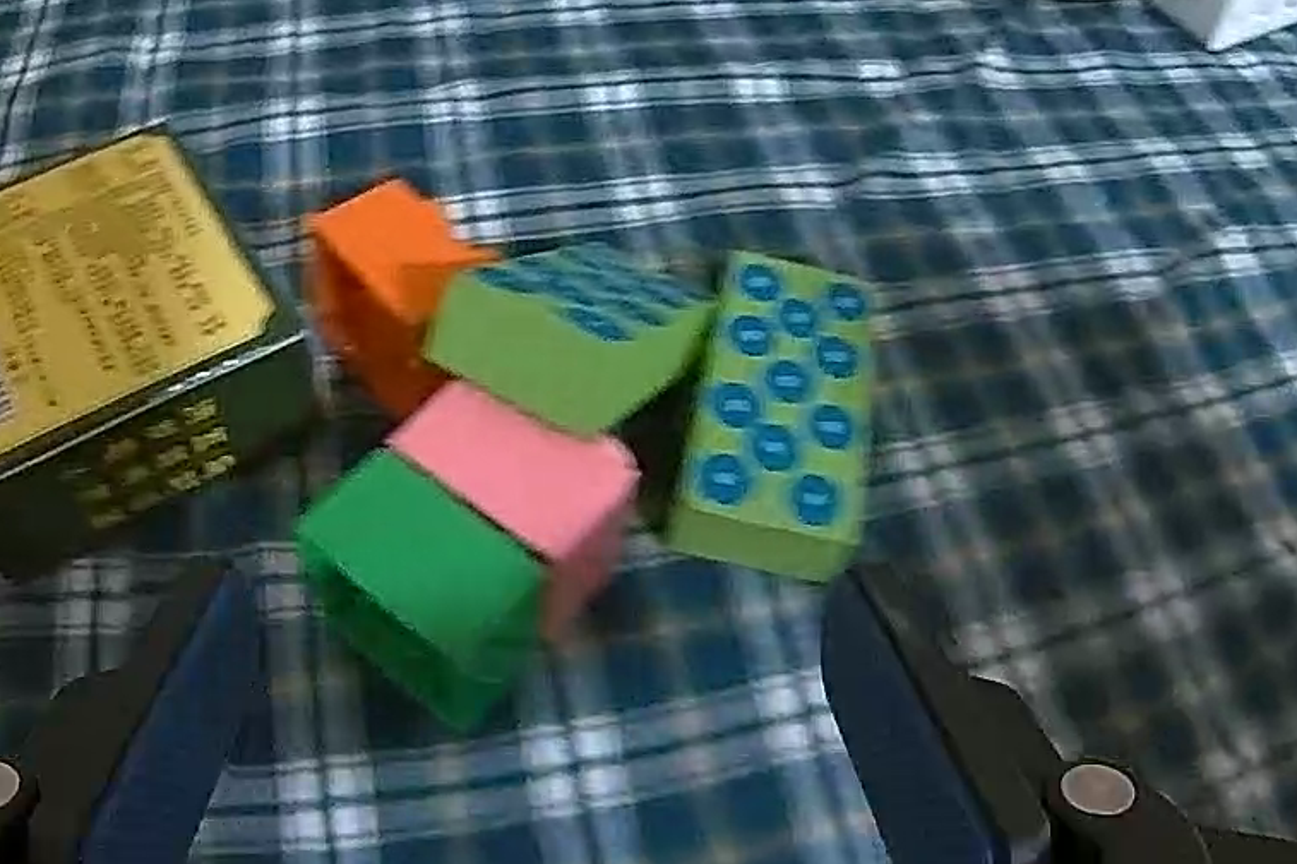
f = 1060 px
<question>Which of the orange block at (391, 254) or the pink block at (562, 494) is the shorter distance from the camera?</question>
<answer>The pink block</answer>
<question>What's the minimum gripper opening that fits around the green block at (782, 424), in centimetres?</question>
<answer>3.1 cm</answer>
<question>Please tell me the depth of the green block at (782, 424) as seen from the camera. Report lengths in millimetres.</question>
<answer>178 mm</answer>
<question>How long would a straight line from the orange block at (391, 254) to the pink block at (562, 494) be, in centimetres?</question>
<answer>5.4 cm</answer>
